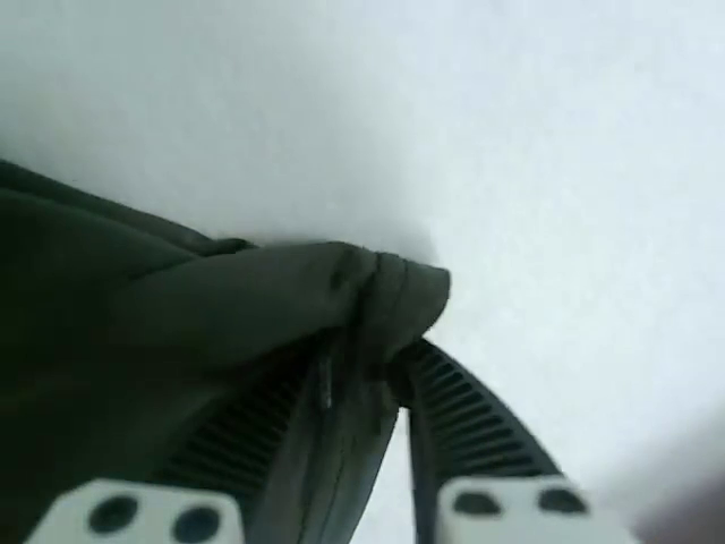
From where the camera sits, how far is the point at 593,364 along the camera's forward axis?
0.456ft

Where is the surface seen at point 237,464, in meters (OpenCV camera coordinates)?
(-0.020, 0.032, 0.084)

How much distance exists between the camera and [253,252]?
4.94 inches

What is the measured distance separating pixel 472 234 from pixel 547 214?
0.02m

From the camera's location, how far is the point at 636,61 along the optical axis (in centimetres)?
11.2

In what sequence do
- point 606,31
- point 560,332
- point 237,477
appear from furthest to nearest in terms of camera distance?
point 560,332
point 606,31
point 237,477

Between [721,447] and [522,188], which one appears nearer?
[522,188]

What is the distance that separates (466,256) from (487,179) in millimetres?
20

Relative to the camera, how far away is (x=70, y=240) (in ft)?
0.40

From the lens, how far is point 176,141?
4.75 inches

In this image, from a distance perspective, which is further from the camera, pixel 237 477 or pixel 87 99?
pixel 87 99

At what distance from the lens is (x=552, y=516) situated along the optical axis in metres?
0.07

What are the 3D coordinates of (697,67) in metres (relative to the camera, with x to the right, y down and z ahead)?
(0.074, -0.044, 0.111)

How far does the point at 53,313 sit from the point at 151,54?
0.07 m

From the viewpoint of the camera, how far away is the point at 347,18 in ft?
0.36

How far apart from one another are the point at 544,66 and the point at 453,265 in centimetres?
5.0

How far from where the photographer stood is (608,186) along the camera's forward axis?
0.12 m

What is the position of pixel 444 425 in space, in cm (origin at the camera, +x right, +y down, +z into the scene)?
(1.6, 2.9, 9.3)

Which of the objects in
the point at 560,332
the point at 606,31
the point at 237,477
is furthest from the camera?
the point at 560,332

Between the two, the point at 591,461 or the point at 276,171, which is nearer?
the point at 276,171

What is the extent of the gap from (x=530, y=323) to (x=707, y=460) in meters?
0.07

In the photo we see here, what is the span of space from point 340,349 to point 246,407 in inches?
1.28

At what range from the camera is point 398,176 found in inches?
4.81
